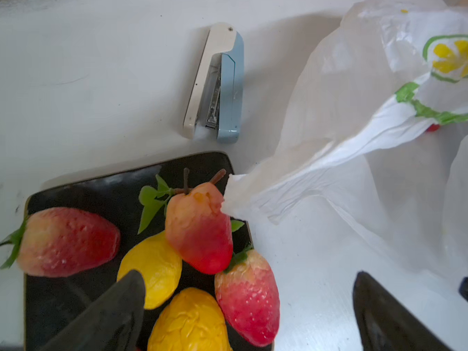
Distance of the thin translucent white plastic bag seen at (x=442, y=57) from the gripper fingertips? Around 21.8 centimeters
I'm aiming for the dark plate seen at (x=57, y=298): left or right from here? Left
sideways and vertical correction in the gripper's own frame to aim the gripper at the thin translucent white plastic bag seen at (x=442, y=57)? Right by 15.7 centimeters, then up by 6.9 centimeters
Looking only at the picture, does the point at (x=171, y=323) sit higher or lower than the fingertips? Lower
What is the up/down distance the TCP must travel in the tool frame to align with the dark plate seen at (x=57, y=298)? Down by 11.3 centimeters
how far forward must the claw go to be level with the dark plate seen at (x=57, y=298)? Around 7.1 centimeters
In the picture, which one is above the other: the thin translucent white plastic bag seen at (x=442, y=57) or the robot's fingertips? The thin translucent white plastic bag seen at (x=442, y=57)
